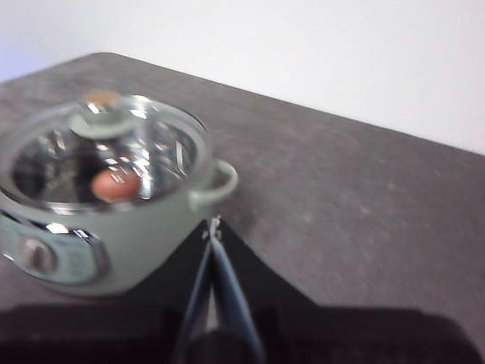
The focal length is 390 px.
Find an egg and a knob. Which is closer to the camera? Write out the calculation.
Egg: pixel (115, 184), depth ≈ 46.7 cm
Knob: pixel (37, 257), depth ≈ 36.8 cm
Comparison: 36.8 < 46.7
Closer to the camera: knob
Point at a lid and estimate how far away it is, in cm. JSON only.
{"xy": [146, 137], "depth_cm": 52.6}
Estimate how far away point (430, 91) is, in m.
0.710
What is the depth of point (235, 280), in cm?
8.9
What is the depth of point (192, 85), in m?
0.932
